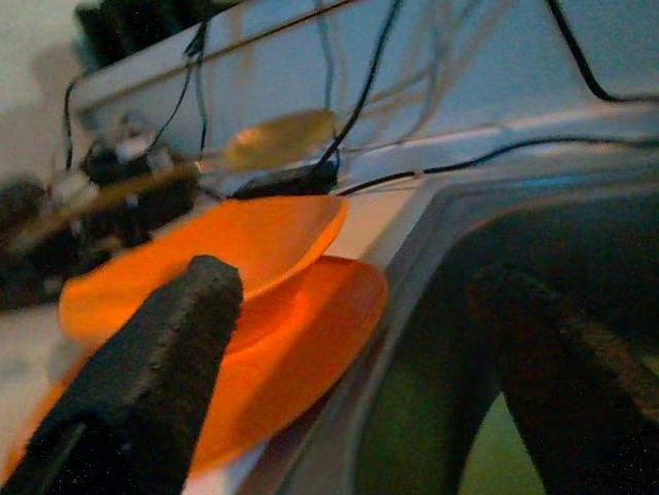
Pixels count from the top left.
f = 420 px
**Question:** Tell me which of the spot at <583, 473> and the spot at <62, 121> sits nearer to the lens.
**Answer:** the spot at <583, 473>

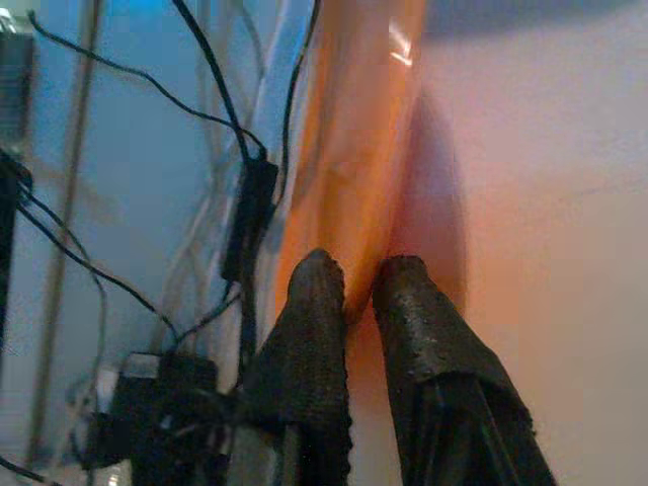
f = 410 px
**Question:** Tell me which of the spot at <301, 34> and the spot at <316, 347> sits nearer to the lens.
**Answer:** the spot at <316, 347>

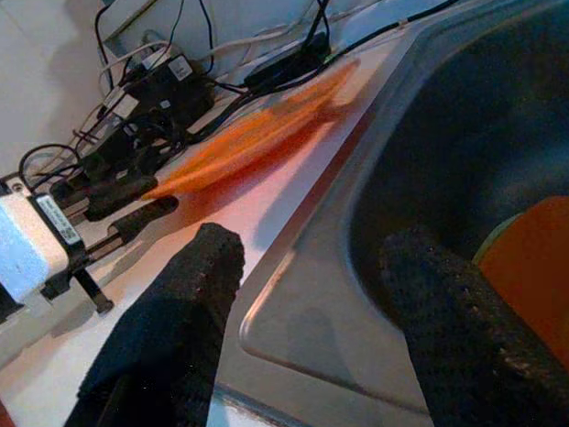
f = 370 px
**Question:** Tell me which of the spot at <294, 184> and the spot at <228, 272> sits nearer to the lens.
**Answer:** the spot at <228, 272>

